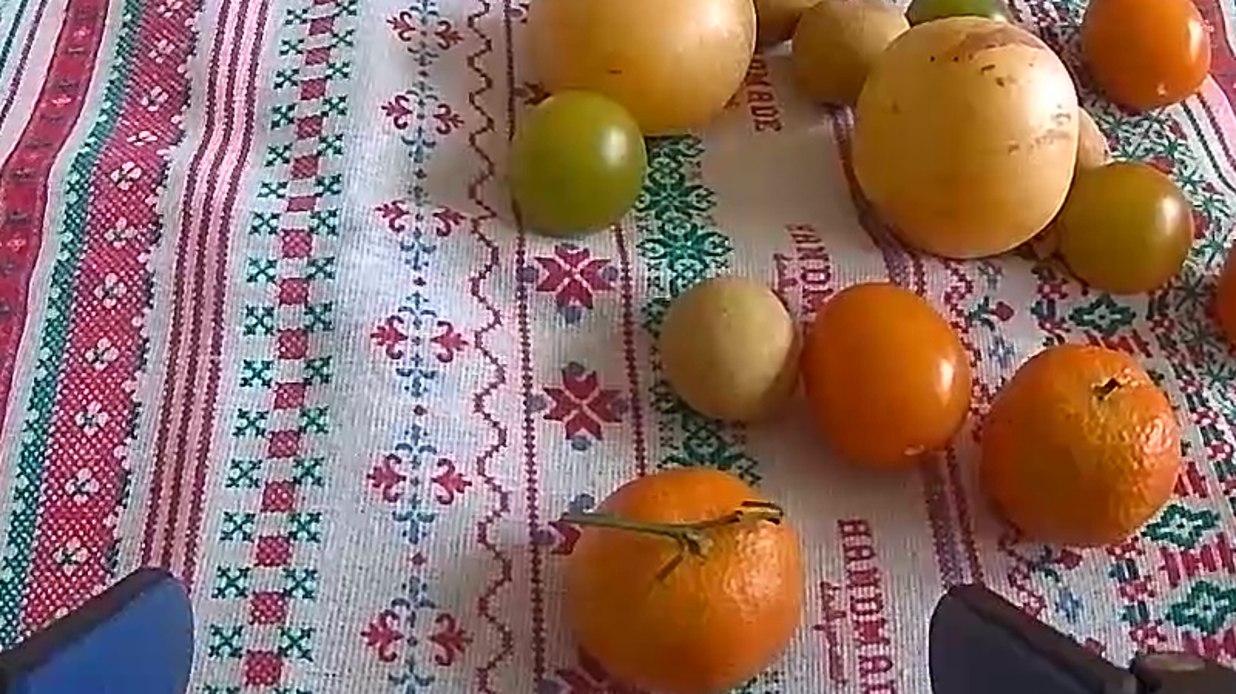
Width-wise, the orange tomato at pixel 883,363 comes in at 3.0 cm.
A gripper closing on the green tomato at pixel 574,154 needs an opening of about 2.7 cm.
